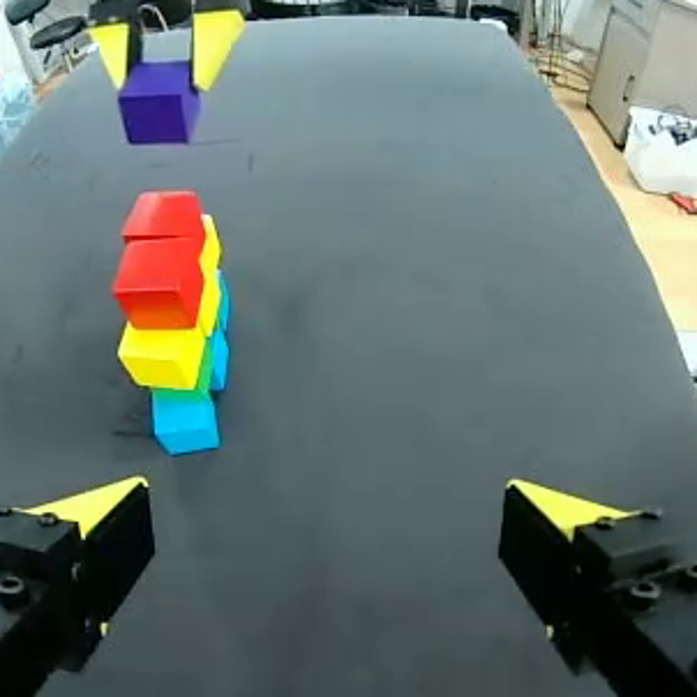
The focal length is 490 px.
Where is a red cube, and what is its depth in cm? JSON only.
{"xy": [160, 278], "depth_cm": 19.5}
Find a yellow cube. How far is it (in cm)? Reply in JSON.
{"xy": [160, 358], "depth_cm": 20.6}
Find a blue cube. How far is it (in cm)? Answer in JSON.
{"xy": [188, 425], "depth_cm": 24.9}
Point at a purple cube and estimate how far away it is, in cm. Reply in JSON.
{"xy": [155, 102], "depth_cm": 19.0}
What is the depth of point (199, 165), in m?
0.439
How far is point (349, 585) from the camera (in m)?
0.222
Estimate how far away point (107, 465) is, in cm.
26.4
